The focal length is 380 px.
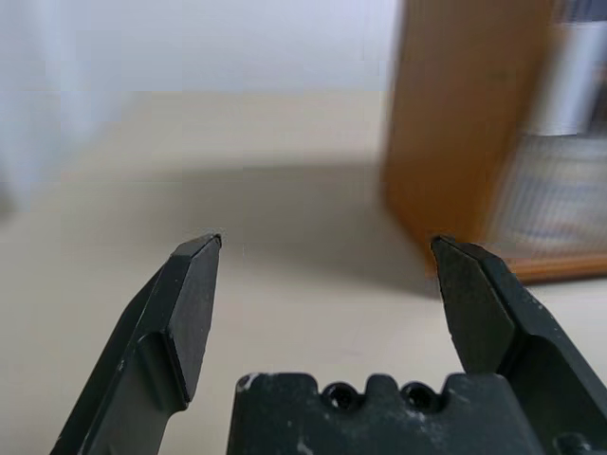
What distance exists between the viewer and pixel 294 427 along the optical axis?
0.056 metres

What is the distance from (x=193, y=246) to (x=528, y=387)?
0.078 meters

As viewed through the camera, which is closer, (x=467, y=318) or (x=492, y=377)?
(x=492, y=377)

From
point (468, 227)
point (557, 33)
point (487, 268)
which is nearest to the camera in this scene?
point (487, 268)

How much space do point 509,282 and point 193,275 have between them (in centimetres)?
6.9

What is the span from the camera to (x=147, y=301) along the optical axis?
7.2 cm

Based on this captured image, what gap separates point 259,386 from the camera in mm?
61

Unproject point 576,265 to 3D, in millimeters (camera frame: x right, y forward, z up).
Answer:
(212, 286, -28)

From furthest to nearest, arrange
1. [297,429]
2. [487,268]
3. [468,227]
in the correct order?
[468,227]
[487,268]
[297,429]

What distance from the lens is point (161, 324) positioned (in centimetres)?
6.7

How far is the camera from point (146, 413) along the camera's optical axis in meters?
0.067

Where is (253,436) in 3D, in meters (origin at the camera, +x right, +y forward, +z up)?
(-0.007, 0.055, -0.031)

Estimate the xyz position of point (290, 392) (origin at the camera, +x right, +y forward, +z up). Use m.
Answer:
(-0.002, 0.061, -0.027)

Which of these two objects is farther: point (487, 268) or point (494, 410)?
point (487, 268)

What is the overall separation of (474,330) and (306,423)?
0.047 metres

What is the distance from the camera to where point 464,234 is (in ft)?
0.829

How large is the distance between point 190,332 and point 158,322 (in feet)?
0.040

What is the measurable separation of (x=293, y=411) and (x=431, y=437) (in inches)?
0.82

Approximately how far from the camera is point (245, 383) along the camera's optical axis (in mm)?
61

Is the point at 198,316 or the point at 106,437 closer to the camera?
the point at 106,437

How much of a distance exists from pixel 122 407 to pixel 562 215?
0.994 feet

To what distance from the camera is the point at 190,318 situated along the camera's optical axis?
7.9 centimetres

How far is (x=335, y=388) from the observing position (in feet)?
0.206
